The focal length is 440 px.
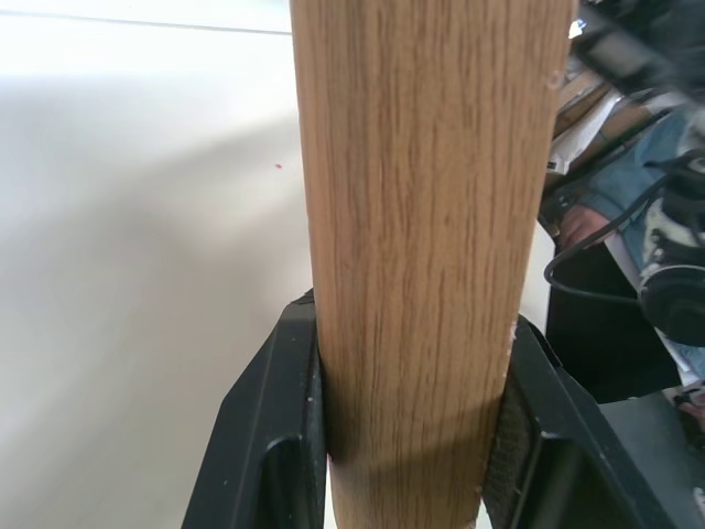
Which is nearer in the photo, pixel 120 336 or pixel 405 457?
pixel 405 457

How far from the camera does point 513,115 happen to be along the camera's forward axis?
5.2cm

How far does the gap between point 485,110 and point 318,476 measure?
0.181 ft

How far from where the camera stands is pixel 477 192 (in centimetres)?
5.5

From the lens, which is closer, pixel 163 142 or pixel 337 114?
pixel 337 114

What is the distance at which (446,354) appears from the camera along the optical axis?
0.200 feet

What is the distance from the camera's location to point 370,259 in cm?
5.7

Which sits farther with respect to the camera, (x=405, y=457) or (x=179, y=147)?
(x=179, y=147)

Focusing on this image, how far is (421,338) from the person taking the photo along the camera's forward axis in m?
0.060

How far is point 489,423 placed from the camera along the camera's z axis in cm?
6.7

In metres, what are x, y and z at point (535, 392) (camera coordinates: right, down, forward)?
(0.026, 0.018, 0.061)

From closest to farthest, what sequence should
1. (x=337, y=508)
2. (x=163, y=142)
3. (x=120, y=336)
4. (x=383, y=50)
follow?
(x=383, y=50) → (x=337, y=508) → (x=120, y=336) → (x=163, y=142)

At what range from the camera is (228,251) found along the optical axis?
0.221 m

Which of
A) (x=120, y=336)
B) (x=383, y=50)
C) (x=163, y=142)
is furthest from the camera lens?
(x=163, y=142)

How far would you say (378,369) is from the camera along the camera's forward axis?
0.062 metres

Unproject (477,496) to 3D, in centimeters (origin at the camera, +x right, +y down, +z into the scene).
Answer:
(2.1, 4.0, 7.4)

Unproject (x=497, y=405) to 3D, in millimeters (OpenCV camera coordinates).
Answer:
(22, 21, 65)

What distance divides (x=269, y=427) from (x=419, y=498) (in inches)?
1.31

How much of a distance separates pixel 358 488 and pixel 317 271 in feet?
0.133

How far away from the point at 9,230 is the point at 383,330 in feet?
0.564

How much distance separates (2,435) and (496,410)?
14.7 cm

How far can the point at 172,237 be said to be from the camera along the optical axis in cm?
20.5
